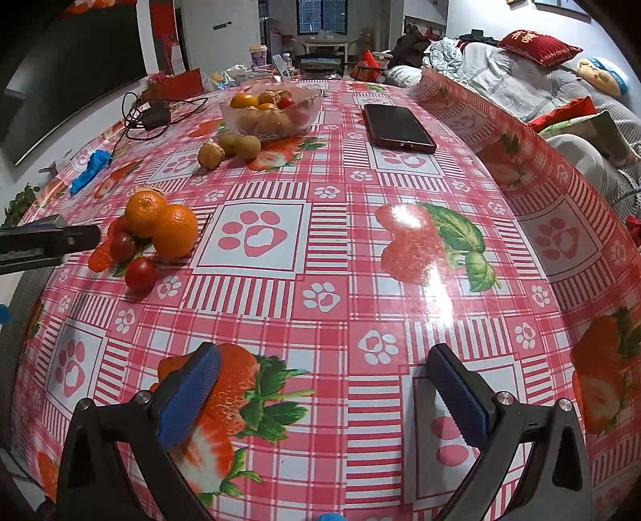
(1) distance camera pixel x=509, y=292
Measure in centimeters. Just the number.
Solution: 12.9
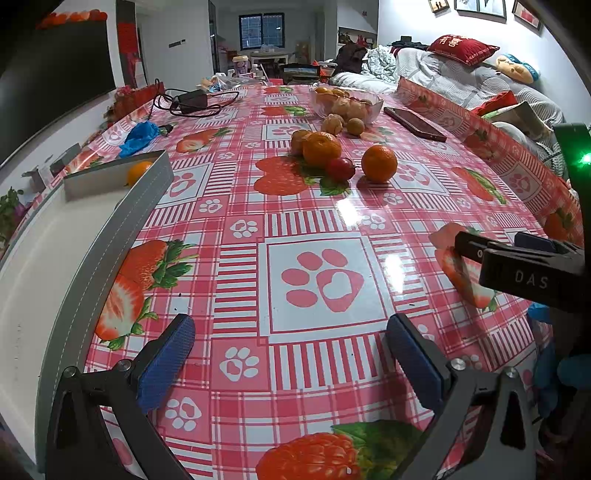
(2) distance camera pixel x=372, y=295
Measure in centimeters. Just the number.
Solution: 12.2
